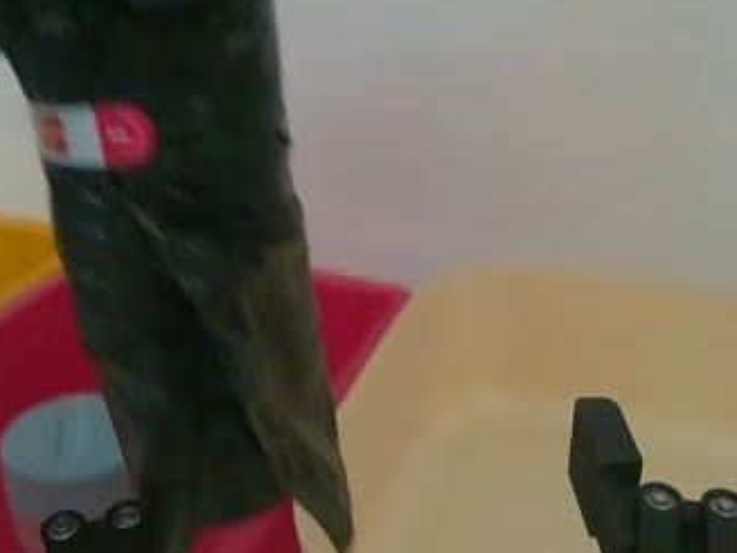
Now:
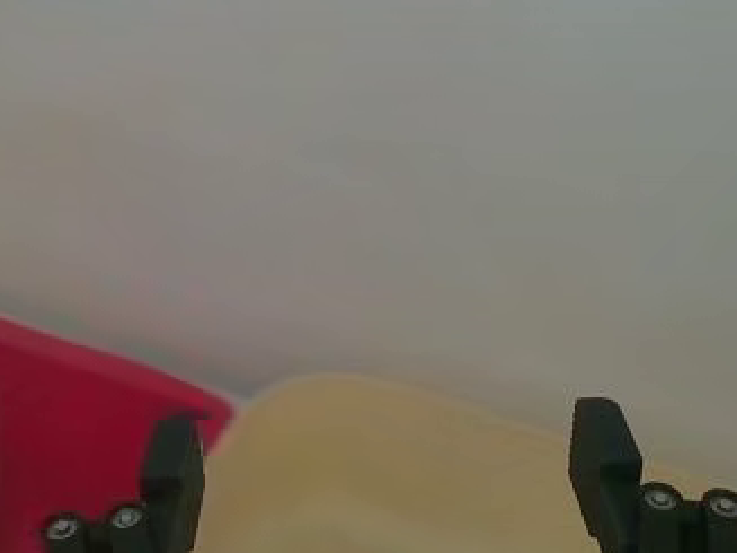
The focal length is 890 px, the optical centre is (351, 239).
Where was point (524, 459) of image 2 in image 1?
[680, 324]
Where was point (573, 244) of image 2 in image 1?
[696, 131]
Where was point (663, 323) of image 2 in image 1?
out of view
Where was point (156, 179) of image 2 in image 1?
[318, 138]
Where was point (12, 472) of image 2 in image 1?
hidden
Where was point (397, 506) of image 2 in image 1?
[567, 392]
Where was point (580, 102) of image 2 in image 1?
out of view
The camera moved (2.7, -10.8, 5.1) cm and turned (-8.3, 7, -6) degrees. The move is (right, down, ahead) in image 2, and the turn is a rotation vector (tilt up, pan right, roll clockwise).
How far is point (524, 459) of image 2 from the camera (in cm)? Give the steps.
Same point in image 1: (680, 324)
Lens distortion: small
Without the rotation = (680, 324) rotated by (8.3, -7, 6) degrees = (556, 221)
Shift in y = 221 - 459 = -238 px
Pixels from centre = 221 - 239 = -18 px
Depth = (focal length × move down - pixels from centre × move ahead) / shift = (890 × (-10.8) - (-18) × 5.1) / (-238) = (-9612 - (-91.8)) / (-238) = -9520.2 / (-238) = 40.0 cm
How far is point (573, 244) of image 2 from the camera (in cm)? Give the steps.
Same point in image 1: (696, 131)
Lens distortion: small
Without the rotation = (696, 131) rotated by (8.3, -7, 6) degrees = (599, 35)
Shift in y = 35 - 244 = -209 px
Pixels from centre = 35 - 239 = -204 px
Depth = (focal length × move down - pixels from centre × move ahead) / shift = (890 × (-10.8) - (-204) × 5.1) / (-209) = (-9612 - (-1040.4)) / (-209) = -8571.6 / (-209) = 41.0 cm
